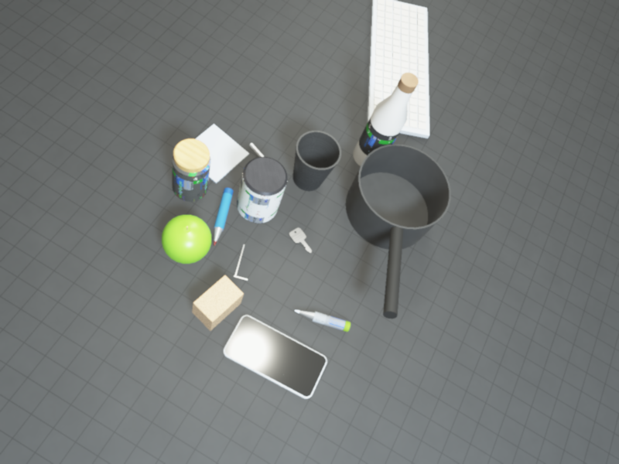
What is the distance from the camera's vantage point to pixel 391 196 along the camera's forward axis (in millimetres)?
1117

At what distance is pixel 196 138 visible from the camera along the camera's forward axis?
3.545ft

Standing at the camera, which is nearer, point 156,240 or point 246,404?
point 246,404

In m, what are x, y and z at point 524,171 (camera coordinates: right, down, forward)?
(0.447, -0.126, 1.216)

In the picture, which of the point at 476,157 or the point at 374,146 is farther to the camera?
the point at 476,157

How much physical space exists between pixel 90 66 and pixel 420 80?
2.174 feet

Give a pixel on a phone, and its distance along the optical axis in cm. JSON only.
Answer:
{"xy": [275, 356], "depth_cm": 93.5}

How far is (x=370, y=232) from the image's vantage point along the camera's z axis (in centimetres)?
103.8

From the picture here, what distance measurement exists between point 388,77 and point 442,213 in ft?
1.168

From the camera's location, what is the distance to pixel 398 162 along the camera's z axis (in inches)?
43.47

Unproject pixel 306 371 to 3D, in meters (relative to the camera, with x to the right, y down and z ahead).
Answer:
(-0.006, 0.223, 0.935)

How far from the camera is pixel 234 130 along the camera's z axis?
3.642 feet

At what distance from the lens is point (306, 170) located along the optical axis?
3.320ft

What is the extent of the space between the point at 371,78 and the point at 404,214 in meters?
0.313

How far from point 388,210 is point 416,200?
66 millimetres

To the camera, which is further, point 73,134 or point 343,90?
point 343,90

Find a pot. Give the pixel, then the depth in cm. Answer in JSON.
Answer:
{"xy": [398, 199], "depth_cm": 111.6}

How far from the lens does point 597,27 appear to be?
146.5 cm

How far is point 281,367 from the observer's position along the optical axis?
0.929 meters
